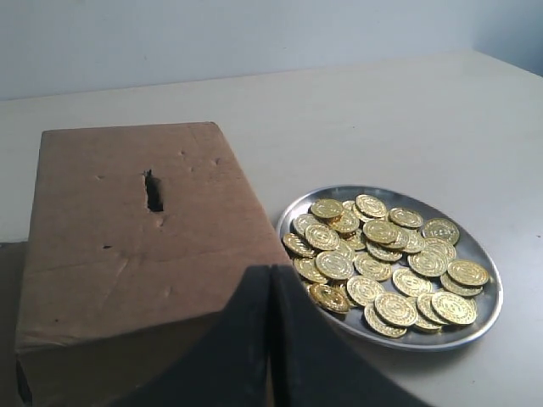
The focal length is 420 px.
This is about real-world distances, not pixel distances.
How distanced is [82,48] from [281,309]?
612 mm

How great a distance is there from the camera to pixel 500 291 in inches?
14.29

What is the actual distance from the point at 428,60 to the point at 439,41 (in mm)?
63

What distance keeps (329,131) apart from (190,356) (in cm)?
55.6

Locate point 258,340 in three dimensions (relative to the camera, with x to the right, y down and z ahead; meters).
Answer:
(-0.002, 0.029, 0.079)

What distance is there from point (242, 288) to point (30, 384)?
0.465 ft

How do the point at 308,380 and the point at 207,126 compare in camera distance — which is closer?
the point at 308,380

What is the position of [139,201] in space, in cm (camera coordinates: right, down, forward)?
(-8.1, 1.0, 26.0)

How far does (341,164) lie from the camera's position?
1.752 ft

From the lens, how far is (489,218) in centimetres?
47.1

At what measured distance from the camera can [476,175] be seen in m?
0.547

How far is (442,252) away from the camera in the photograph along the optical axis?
0.407 meters

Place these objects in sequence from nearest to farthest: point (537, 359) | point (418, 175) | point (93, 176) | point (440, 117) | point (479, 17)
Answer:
point (93, 176)
point (537, 359)
point (418, 175)
point (440, 117)
point (479, 17)

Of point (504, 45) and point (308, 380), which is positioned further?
point (504, 45)

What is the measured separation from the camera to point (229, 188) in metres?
0.281

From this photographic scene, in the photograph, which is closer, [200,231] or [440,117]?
[200,231]

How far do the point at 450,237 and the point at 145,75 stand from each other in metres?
0.500

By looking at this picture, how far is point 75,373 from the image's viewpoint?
187 mm

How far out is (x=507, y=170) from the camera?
563 mm

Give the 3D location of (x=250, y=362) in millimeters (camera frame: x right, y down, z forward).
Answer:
(-3, 30, 70)

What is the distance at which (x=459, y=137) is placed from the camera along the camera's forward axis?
0.631 meters

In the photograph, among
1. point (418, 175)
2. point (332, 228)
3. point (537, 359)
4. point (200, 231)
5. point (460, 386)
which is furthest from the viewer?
point (418, 175)

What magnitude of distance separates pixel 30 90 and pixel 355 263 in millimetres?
507
